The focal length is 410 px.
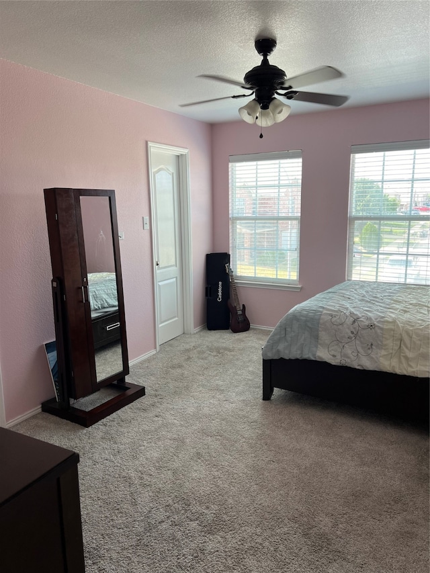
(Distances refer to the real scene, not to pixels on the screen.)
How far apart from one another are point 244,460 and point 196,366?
1550 millimetres

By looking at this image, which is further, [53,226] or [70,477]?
[53,226]

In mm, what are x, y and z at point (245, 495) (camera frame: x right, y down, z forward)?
(160, 1094, 2170)

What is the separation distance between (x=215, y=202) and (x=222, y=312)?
1.39 meters

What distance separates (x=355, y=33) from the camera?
93.7 inches

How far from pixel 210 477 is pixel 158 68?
2686 mm

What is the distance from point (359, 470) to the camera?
2.36 meters

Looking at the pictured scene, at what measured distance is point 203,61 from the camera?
277 centimetres

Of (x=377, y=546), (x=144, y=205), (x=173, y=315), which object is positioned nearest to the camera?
(x=377, y=546)

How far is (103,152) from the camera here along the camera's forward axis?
3.54 m

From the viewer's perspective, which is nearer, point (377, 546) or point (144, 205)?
point (377, 546)

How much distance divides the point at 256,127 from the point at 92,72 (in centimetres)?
225

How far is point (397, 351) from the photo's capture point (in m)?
2.65

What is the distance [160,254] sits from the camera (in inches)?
177

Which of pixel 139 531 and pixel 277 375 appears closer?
pixel 139 531

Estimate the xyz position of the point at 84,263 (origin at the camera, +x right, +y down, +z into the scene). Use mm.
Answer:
(-928, -163, 2957)

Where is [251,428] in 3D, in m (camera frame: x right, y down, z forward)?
(0.25, 0.97, 2.83)

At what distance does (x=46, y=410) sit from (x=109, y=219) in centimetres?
151

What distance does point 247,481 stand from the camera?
2283 mm

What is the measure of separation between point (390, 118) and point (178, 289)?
284cm

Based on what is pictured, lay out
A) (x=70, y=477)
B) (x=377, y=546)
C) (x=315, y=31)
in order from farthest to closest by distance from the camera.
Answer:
(x=315, y=31), (x=377, y=546), (x=70, y=477)

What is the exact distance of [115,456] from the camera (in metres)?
2.55

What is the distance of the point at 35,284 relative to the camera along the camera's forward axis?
9.94 feet
